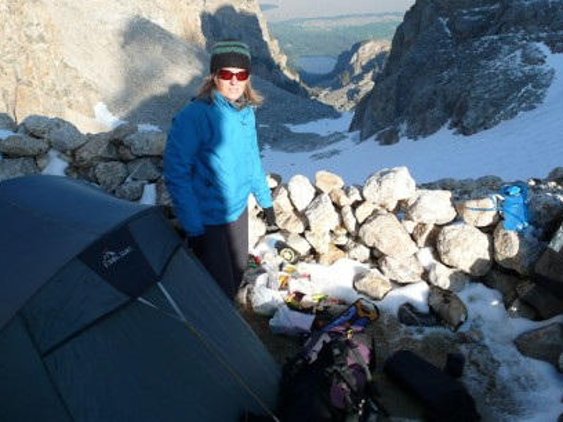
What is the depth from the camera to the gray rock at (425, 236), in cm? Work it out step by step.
Edge pixels: (410, 234), (438, 234)
Physical span across the line of sight: about 31.0 cm
Span in the image = 438 - 410 = 28 px
Focal length: about 490 px
Depth = focal length * physical span / span in the image = 490 * 31.0 / 28 = 542.5 cm
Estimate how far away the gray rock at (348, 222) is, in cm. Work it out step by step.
Edge pixels: (344, 206), (354, 235)
Physical span across the line of sight: about 36.6 cm
Span in the image = sqrt((354 - 344)^2 + (235 - 206)^2) = 31 px
Depth = focal length * physical span / span in the image = 490 * 36.6 / 31 = 578.5 cm
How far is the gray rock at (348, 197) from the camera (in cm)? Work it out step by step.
Edge pixels: (331, 199), (360, 191)
Physical span across the line of sight: about 36.0 cm
Span in the image = sqrt((360 - 331)^2 + (199 - 191)^2) = 30 px
Depth = focal length * physical span / span in the image = 490 * 36.0 / 30 = 588.0 cm
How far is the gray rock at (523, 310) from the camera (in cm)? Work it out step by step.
Edge pixels: (514, 300), (542, 319)
Physical span across the line of sight: about 34.0 cm
Span in the image = sqrt((542 - 514)^2 + (319 - 300)^2) = 34 px
Depth = focal length * physical span / span in the image = 490 * 34.0 / 34 = 490.0 cm
